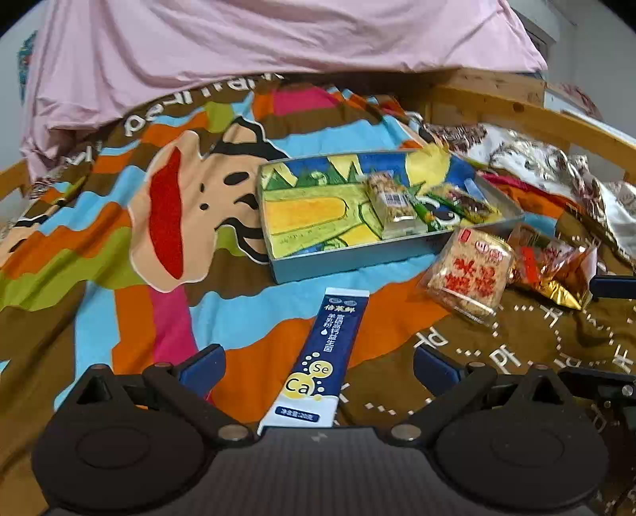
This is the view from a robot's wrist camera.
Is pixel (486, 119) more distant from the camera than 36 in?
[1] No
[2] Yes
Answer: 1
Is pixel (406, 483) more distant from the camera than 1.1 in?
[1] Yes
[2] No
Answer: 1
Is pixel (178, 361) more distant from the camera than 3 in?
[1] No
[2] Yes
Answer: 2
